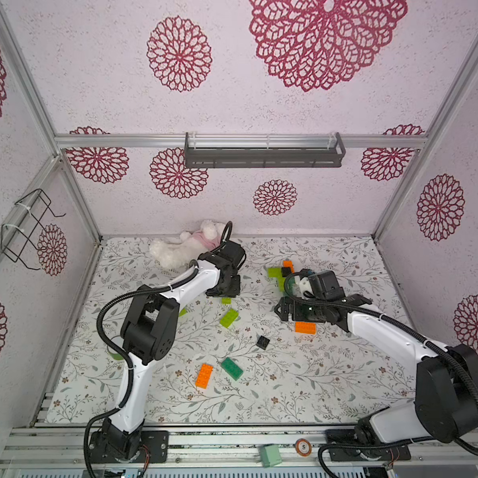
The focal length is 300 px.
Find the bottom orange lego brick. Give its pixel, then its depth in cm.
(202, 379), 85.6 cm
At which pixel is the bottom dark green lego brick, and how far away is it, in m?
(234, 371), 0.871 m
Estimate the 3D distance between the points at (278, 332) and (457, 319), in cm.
52.2
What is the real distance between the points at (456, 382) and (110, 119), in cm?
106.0
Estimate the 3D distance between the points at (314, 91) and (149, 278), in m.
0.810
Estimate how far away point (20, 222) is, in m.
0.773
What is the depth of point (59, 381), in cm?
87.5
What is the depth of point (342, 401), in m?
0.832
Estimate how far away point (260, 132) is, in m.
0.945
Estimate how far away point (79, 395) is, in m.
0.841
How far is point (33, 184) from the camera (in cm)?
86.0
